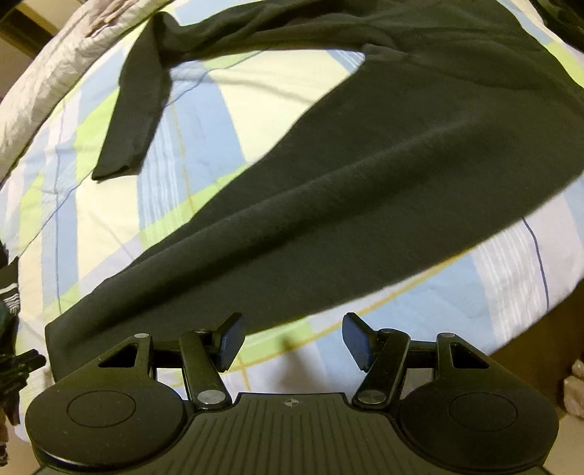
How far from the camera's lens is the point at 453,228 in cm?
17.8

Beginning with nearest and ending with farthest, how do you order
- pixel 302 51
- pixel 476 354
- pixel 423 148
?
pixel 476 354 → pixel 423 148 → pixel 302 51

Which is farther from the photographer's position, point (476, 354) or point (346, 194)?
point (346, 194)

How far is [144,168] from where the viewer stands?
286mm

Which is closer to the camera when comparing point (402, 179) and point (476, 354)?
point (476, 354)

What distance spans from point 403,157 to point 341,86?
0.105 m

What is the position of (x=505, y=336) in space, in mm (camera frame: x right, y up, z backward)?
(174, -66, -152)

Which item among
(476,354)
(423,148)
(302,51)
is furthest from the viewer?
(302,51)

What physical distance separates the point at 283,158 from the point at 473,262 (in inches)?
7.13

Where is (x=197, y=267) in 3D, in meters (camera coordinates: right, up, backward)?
(-0.069, -0.012, -0.208)

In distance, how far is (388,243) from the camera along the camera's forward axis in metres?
0.189

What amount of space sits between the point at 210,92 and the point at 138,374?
32.0cm

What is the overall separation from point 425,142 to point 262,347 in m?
0.208

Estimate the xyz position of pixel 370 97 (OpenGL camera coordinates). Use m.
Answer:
(0.081, 0.145, -0.215)

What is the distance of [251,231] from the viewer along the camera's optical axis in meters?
0.201

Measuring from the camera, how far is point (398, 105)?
0.206 metres

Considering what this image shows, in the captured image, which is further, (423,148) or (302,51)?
(302,51)

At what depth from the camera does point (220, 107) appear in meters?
0.271

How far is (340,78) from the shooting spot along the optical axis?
0.773 feet

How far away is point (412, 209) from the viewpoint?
186 mm

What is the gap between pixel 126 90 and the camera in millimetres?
281

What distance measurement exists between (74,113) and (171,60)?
0.302m

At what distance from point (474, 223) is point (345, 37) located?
0.242m
